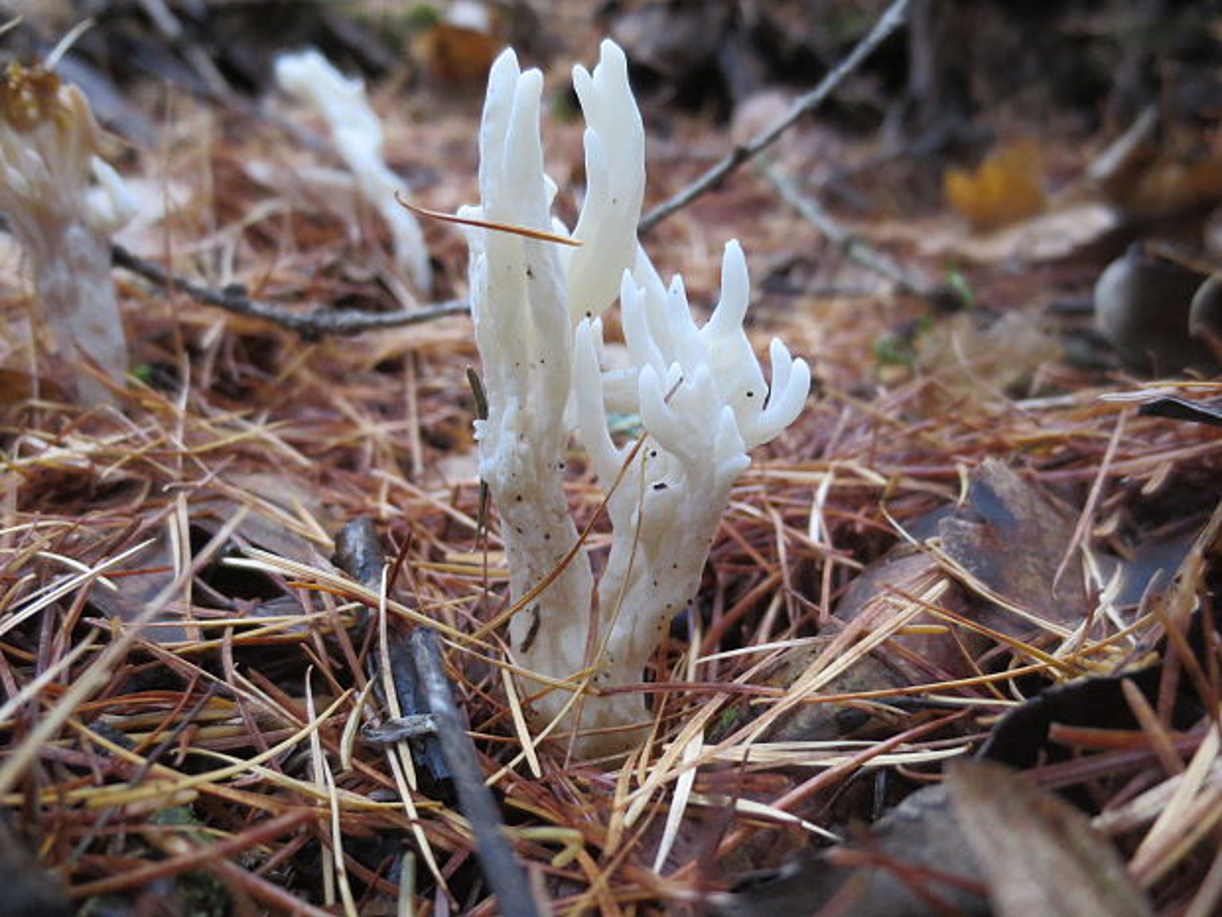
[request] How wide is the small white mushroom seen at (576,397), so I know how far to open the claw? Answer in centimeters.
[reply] It's about 2.9 centimeters across.
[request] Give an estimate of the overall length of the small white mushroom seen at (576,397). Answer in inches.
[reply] My estimate is 2.4 inches.
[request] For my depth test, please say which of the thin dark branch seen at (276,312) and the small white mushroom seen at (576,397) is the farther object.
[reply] The thin dark branch, by depth.
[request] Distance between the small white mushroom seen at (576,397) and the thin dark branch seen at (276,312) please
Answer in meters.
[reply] approx 0.061 meters
